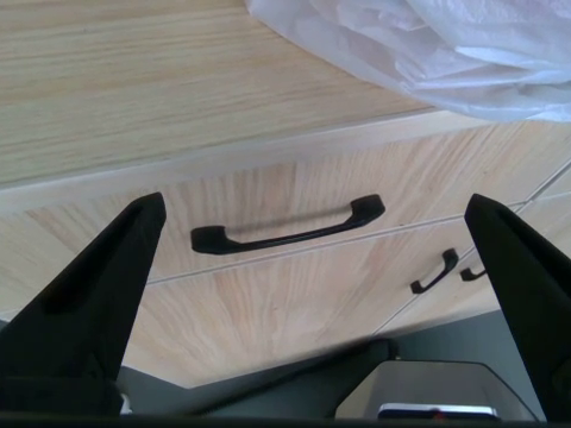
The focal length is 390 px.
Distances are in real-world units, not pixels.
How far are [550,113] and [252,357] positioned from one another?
24.82 inches

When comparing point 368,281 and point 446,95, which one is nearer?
point 446,95

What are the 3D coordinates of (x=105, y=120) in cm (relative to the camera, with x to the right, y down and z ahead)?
(-7.5, -3.9, 16.6)

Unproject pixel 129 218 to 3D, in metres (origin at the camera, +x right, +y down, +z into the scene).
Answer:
(-0.043, 0.001, 0.110)

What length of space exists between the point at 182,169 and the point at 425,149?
132 millimetres

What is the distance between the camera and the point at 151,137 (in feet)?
0.556

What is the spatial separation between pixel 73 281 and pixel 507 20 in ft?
0.550

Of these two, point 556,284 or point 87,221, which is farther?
point 87,221

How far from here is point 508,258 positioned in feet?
0.346

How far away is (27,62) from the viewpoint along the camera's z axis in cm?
16.0

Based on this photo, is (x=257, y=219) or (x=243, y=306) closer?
(x=257, y=219)

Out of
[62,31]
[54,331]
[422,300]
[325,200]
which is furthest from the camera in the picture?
[422,300]

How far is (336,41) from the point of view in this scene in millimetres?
164

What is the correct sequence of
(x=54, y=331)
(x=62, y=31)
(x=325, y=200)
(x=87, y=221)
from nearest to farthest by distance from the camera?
1. (x=54, y=331)
2. (x=62, y=31)
3. (x=87, y=221)
4. (x=325, y=200)

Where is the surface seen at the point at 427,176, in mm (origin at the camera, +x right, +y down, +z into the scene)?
(91, -24, 251)

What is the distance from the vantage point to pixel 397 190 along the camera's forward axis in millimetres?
258

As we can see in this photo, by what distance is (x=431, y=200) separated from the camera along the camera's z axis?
0.286 m

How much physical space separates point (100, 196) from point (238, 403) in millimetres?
816

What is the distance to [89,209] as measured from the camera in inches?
7.61

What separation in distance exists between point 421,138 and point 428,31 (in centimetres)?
6.1

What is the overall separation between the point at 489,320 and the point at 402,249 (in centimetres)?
78.6

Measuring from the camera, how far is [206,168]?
187 millimetres

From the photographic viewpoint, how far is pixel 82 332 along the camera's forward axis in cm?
7.9
